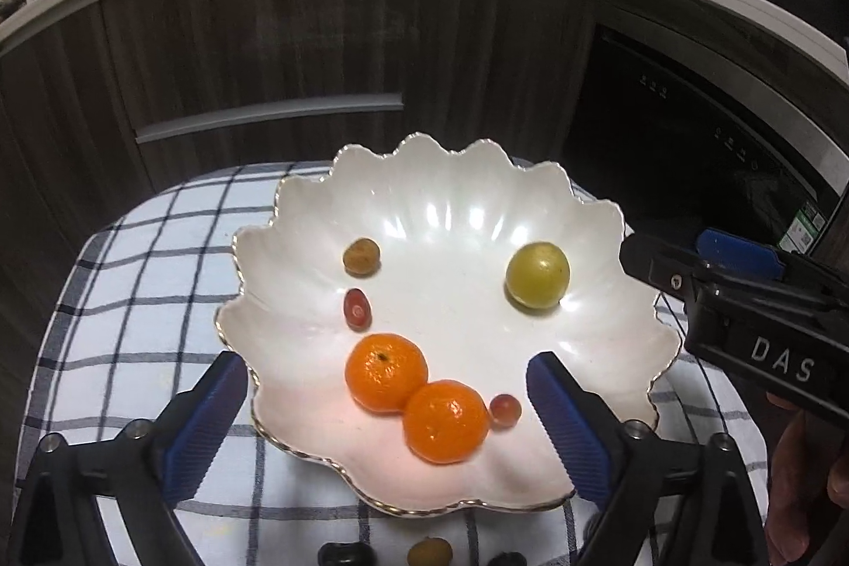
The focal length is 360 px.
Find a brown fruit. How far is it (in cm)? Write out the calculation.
Pixel: (361, 256)
Opposite edges: (361, 238), (361, 278)
Size in pixels = 278 - 238 = 40 px
Actual size ≈ 3.0 cm
Depth = focal length · actual size / size in pixels = 360 · 3.0 / 40 = 27.0 cm
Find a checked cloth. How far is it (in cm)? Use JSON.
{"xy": [157, 278], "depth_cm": 26.6}
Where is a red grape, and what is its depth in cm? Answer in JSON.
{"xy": [358, 308], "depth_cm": 23.4}
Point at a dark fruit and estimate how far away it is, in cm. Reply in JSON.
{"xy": [346, 562], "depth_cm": 12.5}
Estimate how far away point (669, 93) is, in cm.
41.5
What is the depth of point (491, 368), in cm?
22.0
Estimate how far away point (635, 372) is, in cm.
16.9
